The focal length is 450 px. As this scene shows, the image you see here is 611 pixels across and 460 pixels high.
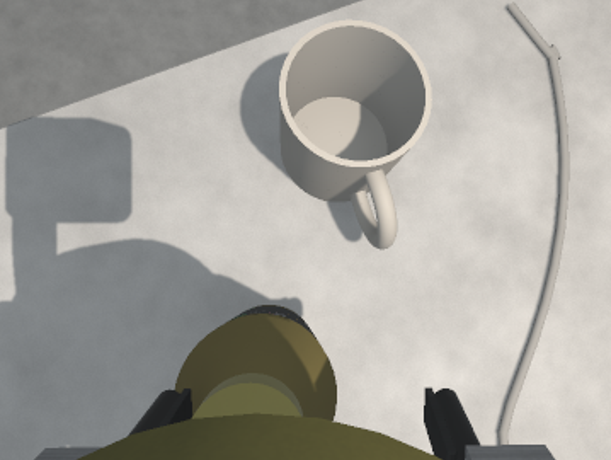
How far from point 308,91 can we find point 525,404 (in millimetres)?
238

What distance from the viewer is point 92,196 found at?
0.277m

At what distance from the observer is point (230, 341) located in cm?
15.1

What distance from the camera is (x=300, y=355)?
0.150m

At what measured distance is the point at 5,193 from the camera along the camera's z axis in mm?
275

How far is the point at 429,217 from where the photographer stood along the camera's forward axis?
28.5cm

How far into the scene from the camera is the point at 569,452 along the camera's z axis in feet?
0.884

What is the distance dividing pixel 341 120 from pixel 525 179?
13.2 centimetres

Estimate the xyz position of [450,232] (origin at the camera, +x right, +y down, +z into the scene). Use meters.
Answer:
(0.095, 0.002, 0.284)

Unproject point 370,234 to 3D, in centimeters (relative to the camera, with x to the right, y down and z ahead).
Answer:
(3.7, 0.2, 24.5)

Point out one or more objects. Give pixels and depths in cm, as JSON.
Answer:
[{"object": "bottle", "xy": [264, 355], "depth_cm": 14.2}, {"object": "mug", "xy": [353, 116], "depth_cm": 28.7}]

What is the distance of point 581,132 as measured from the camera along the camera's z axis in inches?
11.71

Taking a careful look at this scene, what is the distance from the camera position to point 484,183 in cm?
28.9
